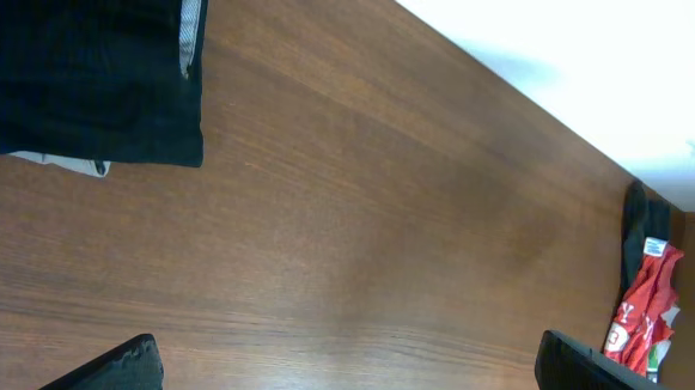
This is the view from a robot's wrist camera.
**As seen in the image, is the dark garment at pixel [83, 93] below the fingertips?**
No.

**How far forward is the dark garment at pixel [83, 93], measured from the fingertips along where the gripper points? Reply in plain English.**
Along the gripper's pointing direction, the dark garment at pixel [83, 93] lies ahead of the fingertips by 21.4cm.

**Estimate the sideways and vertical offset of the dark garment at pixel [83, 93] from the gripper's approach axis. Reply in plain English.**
To line the gripper up with the dark garment at pixel [83, 93] in its own frame, it should move 19.2cm left and 3.0cm up.

